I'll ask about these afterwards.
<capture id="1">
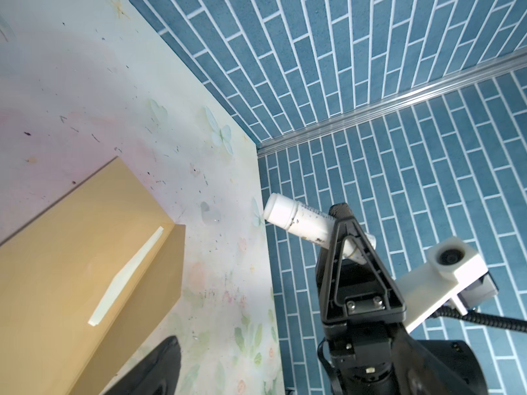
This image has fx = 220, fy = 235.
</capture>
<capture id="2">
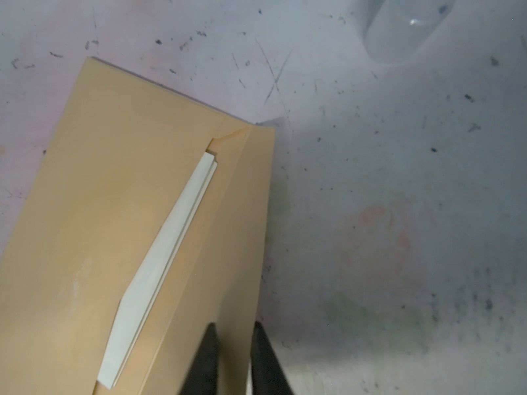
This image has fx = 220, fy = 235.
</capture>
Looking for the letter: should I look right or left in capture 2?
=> Left
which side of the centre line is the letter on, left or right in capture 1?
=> Left
